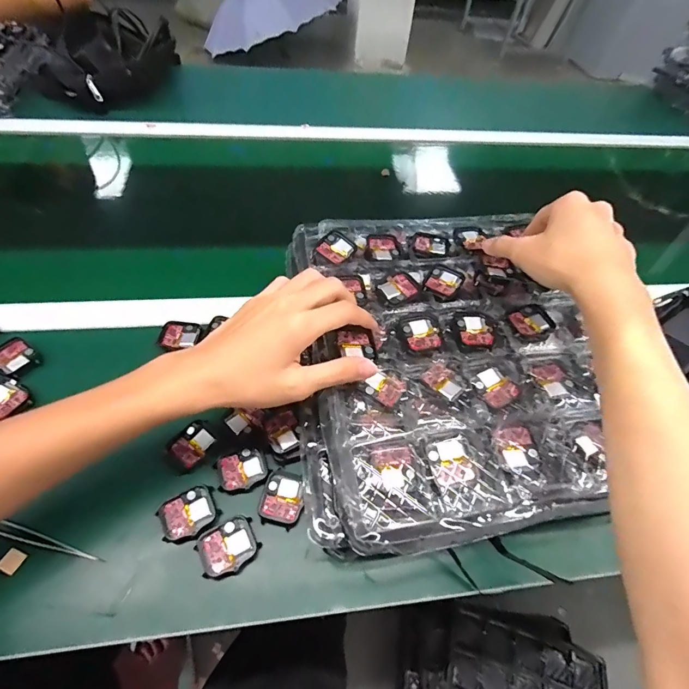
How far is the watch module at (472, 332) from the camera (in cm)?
39.1
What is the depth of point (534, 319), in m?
0.397
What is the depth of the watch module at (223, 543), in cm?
33.4
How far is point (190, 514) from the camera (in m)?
0.342
